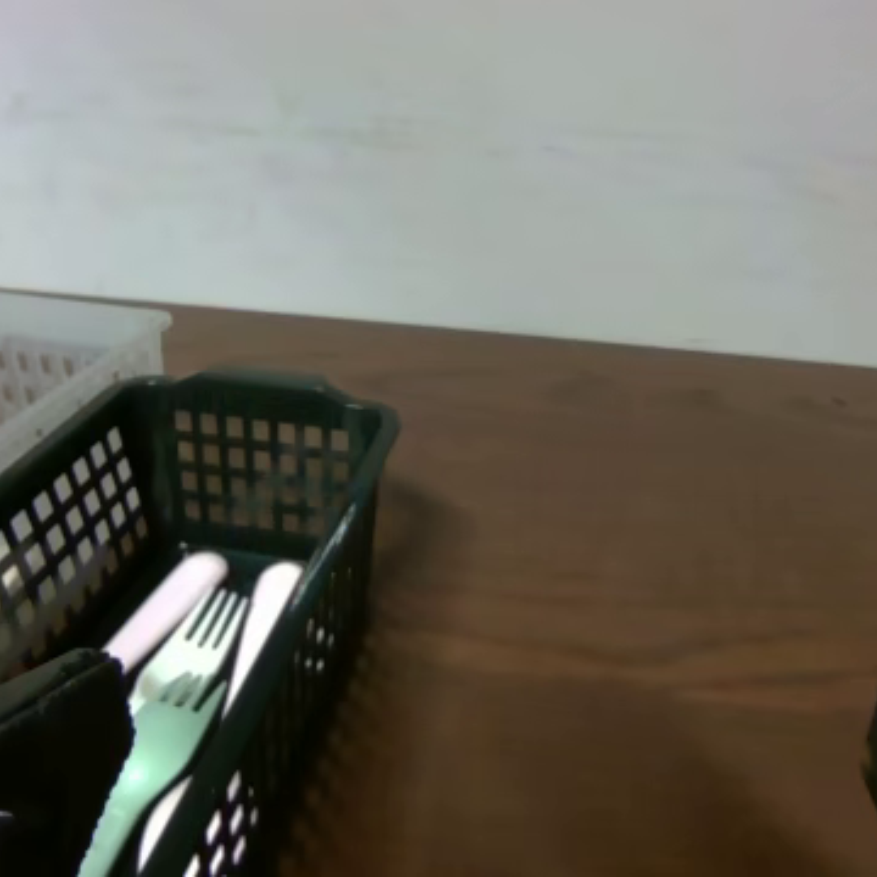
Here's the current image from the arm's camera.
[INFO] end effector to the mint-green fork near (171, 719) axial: 13.9 cm
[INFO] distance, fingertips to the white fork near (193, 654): 25.4 cm
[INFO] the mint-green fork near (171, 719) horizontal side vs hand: Left
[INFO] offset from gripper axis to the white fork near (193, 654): 12.0 cm left and 13.9 cm down
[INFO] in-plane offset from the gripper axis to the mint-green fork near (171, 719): 11.5 cm left and 13.7 cm down
